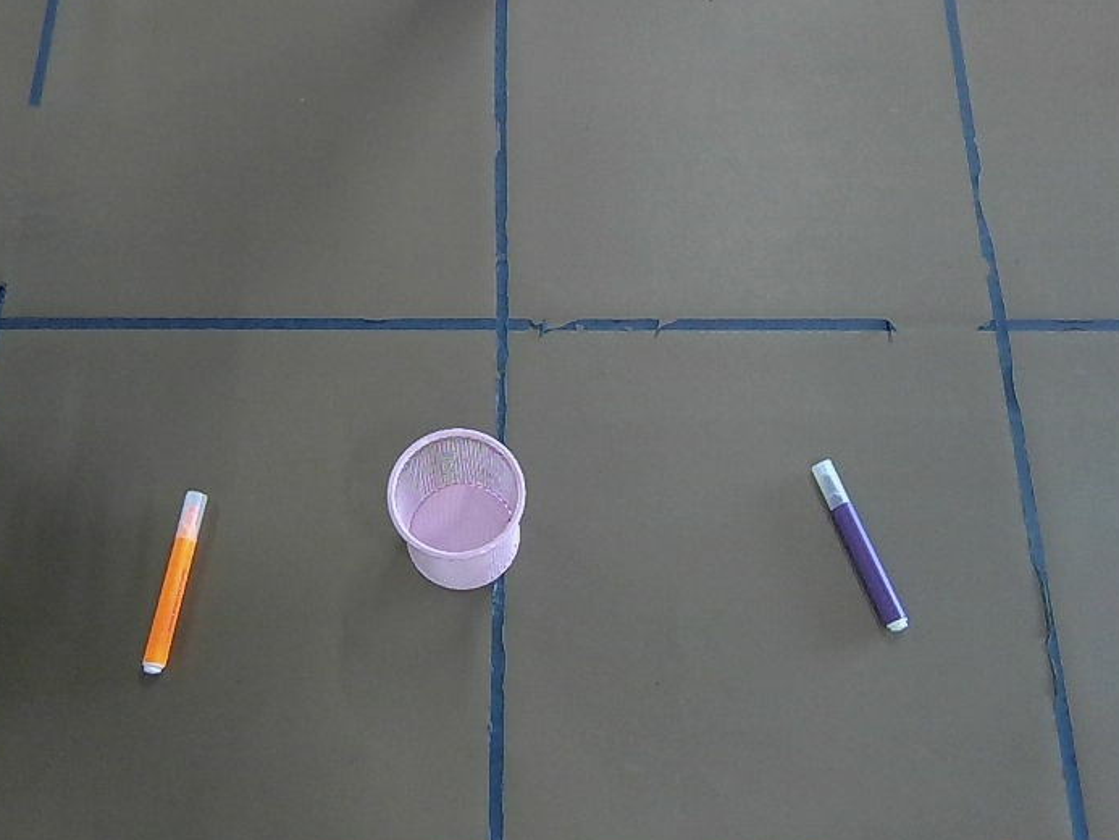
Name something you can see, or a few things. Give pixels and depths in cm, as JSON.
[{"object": "purple highlighter pen", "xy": [858, 545], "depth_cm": 82.8}, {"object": "orange highlighter pen", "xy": [167, 613], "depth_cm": 80.3}]
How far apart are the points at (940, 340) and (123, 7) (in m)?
0.757
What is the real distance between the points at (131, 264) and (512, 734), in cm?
48.6
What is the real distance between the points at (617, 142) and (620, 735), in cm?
49.4
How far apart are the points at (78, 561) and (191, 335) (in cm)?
19.5
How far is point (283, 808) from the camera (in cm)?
76.6
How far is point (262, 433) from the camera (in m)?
0.863
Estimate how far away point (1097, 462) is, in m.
0.860
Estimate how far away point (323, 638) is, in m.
0.808
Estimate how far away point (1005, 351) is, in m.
0.896
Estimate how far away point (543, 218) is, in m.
0.934
